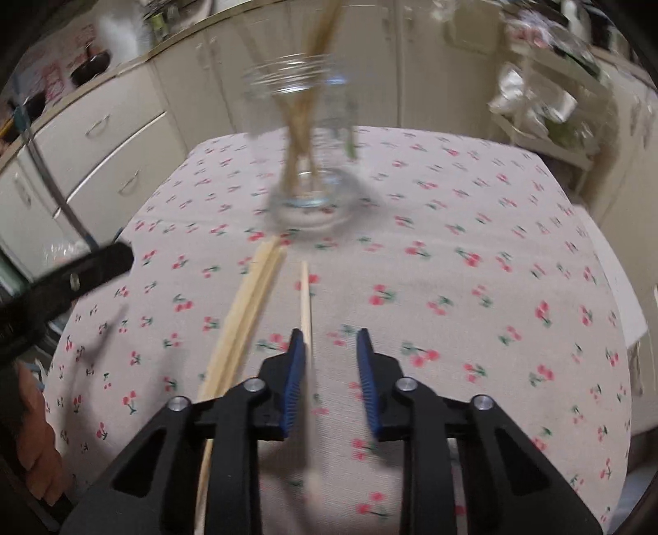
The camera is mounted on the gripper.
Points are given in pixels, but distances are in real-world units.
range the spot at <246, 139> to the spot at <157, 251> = 0.208 m.
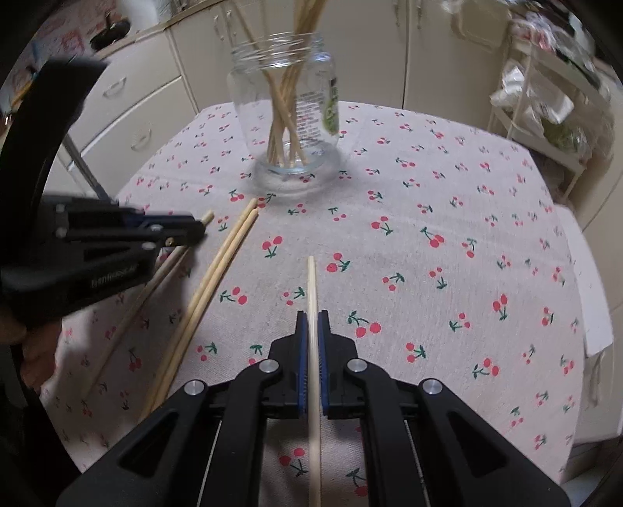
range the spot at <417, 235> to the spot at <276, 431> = 0.147 m.
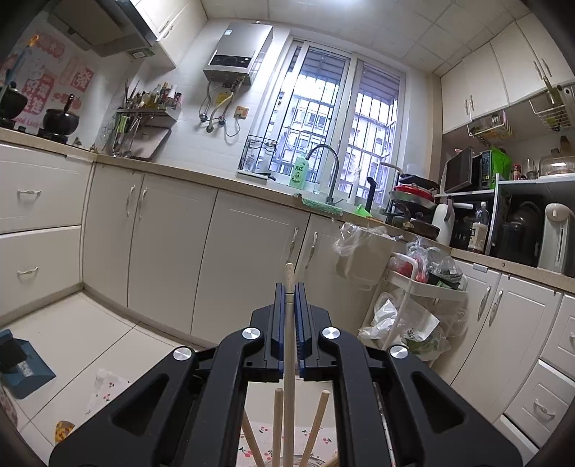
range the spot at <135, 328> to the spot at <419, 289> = 1.239 m.
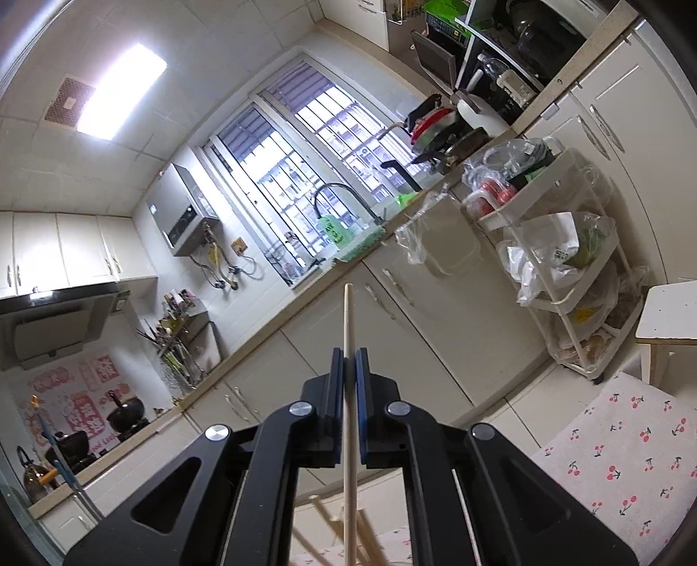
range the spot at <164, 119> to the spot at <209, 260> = 1.055 m.
